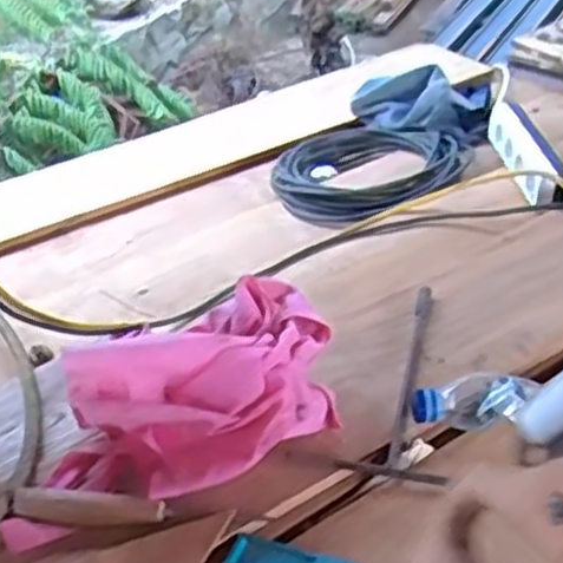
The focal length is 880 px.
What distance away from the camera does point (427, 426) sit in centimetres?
80.8

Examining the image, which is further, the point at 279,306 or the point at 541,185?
the point at 541,185

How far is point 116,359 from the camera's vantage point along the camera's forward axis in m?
0.724

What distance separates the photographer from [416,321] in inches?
37.44

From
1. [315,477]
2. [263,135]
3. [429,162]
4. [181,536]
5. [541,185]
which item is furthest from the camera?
[263,135]

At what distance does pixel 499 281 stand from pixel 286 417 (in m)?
0.379

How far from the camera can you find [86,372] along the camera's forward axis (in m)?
0.716

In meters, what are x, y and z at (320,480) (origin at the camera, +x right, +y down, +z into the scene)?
(0.035, 0.179, 0.781)

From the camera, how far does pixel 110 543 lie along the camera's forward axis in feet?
2.388

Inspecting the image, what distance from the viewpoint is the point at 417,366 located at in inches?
35.28

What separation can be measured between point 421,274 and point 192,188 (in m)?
0.496

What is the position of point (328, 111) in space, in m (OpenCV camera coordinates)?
(0.092, -0.331, 1.769)

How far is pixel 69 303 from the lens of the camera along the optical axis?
1.142m

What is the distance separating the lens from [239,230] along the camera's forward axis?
1.271 metres

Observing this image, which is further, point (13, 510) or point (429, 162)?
point (429, 162)

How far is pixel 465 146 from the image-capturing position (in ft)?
4.744

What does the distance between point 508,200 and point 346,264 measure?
305mm

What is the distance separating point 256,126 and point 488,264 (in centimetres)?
93.9

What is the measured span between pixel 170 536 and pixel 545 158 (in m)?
0.794

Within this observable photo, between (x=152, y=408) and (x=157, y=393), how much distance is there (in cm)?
1.6

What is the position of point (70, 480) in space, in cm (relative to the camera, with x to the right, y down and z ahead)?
(-18.9, 17.8, 77.5)

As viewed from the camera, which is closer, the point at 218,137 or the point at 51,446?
the point at 51,446

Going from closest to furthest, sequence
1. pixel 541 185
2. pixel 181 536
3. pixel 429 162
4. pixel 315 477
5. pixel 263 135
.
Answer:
1. pixel 181 536
2. pixel 315 477
3. pixel 541 185
4. pixel 429 162
5. pixel 263 135
